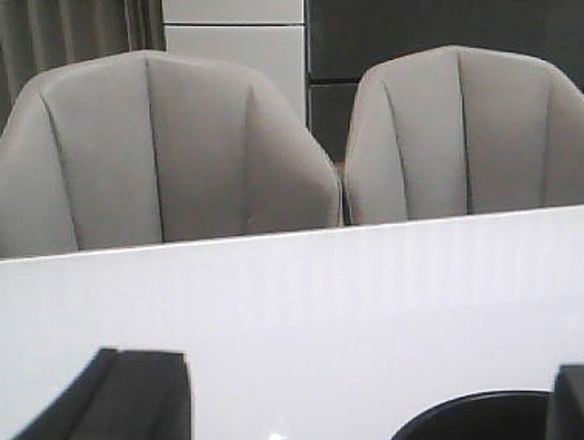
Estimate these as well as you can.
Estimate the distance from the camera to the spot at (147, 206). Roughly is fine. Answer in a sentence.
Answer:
Seen from the camera, the spot at (147, 206) lies at a depth of 115 centimetres.
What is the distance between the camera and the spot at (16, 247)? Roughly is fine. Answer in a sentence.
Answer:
In this image, the depth of the spot at (16, 247) is roughly 101 centimetres.
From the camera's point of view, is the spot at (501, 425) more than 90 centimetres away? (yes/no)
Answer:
No.
